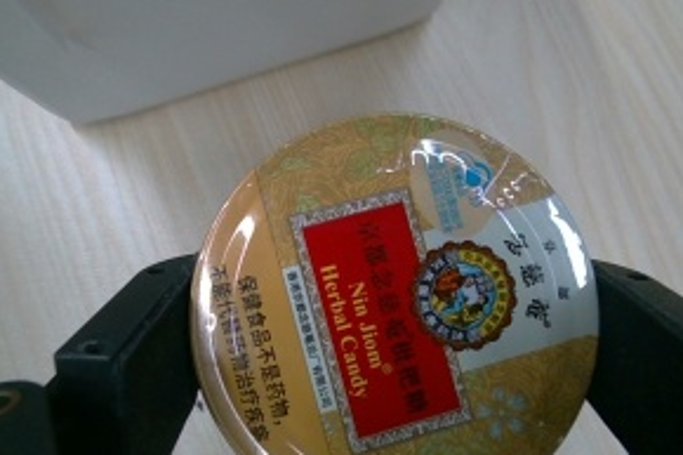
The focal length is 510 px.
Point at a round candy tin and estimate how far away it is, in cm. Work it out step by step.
Position in the image: (394, 295)
Opposite edges: (194, 320), (597, 320)
Size in pixels = 597 - 194 = 403 px
Physical size: about 6.7 cm
Depth = focal length * physical size / size in pixels = 510 * 6.7 / 403 = 8.5 cm
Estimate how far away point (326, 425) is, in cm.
8.1
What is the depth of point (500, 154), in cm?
8.6
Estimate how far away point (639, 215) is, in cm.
21.6
